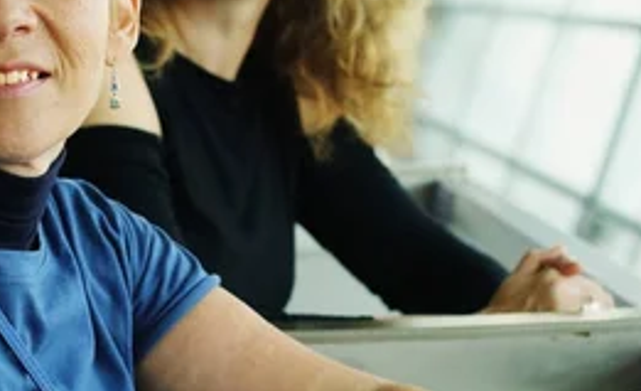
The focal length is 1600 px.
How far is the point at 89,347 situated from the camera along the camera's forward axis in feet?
4.66

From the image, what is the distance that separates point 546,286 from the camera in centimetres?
208

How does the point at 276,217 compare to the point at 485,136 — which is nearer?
the point at 276,217

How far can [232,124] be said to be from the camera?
7.57ft

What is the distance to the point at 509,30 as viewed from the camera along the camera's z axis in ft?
27.6

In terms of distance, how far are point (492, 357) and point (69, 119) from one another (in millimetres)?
689

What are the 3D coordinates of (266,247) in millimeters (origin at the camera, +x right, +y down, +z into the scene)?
(-76, 73, 2258)

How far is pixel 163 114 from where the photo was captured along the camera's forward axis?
7.15 feet

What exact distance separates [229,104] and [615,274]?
0.61 m

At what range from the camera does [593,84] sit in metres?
6.81

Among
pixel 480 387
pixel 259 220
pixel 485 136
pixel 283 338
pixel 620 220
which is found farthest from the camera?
pixel 485 136

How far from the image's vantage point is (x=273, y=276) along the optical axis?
2.26 m

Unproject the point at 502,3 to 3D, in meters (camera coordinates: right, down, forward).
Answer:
(0.98, -1.04, 8.68)

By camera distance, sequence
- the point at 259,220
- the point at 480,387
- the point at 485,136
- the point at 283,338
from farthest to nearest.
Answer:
1. the point at 485,136
2. the point at 259,220
3. the point at 480,387
4. the point at 283,338

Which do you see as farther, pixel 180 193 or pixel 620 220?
pixel 620 220

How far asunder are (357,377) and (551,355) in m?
0.39

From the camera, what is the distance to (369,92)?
8.23 feet

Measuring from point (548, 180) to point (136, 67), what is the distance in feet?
16.4

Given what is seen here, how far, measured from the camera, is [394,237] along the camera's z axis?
245 cm

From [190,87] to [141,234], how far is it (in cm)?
73

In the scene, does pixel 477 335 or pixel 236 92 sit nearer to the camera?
pixel 477 335

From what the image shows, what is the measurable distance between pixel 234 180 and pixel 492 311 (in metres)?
0.40

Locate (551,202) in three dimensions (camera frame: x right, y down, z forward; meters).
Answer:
(0.99, 0.03, 6.84)
